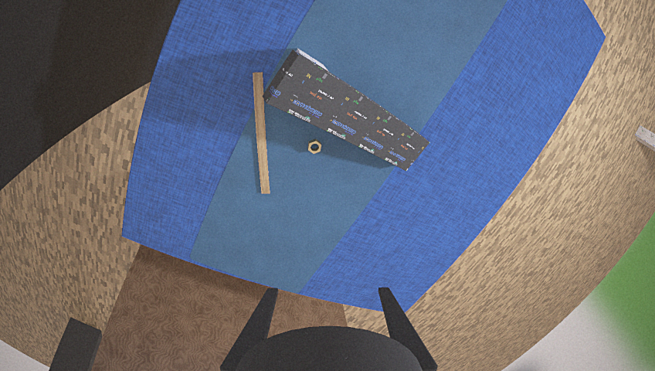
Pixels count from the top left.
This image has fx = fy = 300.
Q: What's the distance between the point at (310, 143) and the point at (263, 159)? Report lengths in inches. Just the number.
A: 2.7
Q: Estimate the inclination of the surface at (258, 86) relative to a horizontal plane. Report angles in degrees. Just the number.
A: 0
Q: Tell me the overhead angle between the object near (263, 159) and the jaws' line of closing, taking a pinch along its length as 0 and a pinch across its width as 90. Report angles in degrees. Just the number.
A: 88
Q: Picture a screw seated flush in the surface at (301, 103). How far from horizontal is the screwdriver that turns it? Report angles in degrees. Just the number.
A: 70
